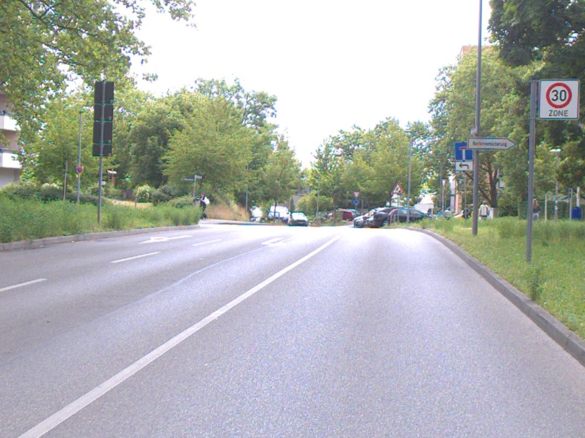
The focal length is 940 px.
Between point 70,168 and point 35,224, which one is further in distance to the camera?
point 70,168

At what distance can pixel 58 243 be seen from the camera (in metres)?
21.3

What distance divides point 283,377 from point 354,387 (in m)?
0.59

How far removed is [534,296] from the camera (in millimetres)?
11531

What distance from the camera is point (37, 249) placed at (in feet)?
63.0

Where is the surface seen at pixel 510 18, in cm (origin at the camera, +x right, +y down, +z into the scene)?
(425, -373, 1840)

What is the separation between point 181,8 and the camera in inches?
921

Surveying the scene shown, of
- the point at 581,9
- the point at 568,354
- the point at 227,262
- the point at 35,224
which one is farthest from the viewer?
the point at 581,9

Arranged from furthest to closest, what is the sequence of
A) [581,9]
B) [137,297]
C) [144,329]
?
[581,9] > [137,297] > [144,329]

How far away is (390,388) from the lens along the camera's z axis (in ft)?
23.0

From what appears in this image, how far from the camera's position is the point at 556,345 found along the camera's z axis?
29.7ft

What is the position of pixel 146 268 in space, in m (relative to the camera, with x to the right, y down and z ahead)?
(-2.39, 0.77, 15.41)

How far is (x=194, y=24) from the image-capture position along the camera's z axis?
2424 centimetres

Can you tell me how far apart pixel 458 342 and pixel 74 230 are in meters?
15.5

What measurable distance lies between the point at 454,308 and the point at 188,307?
317cm

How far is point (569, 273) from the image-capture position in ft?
44.2

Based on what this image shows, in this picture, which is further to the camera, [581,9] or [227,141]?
[227,141]

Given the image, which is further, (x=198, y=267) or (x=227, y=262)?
(x=227, y=262)

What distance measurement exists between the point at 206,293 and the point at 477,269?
238 inches

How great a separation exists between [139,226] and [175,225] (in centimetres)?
362

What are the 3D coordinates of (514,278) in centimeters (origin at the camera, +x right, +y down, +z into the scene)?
(309, 78, 1333)

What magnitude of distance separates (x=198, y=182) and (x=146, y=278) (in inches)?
2042

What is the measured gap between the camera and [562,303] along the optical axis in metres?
10.5
